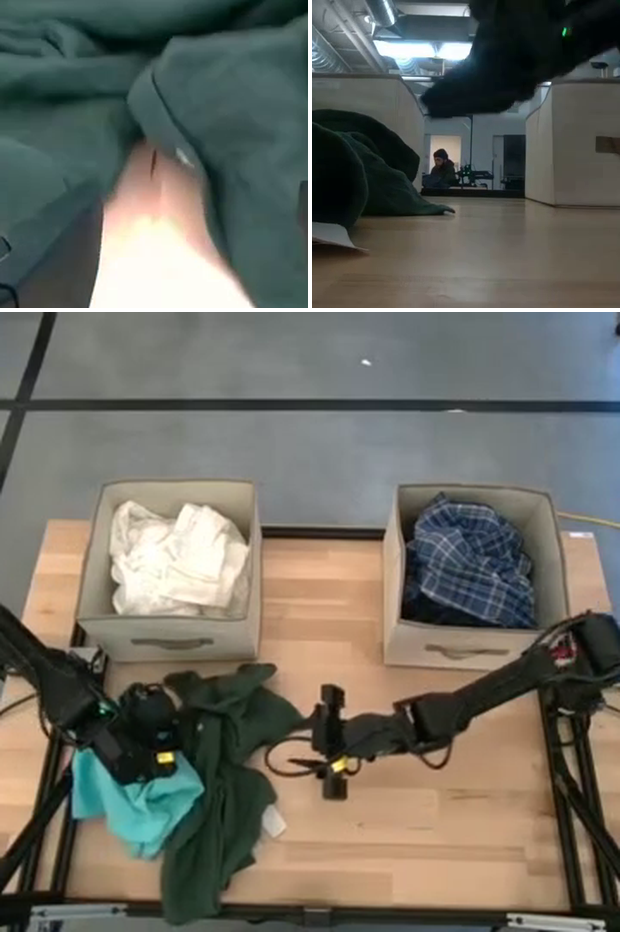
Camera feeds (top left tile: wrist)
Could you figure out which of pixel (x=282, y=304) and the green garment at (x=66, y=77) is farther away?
green garment at (x=66, y=77)
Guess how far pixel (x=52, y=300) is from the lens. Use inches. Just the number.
2.8
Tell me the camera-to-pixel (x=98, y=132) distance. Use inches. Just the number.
9.3
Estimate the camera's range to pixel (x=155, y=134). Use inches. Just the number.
8.6
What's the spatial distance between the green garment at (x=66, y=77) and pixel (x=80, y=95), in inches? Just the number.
0.5
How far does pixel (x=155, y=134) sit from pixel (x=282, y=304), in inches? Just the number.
3.8
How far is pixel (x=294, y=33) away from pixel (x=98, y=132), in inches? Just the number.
4.5
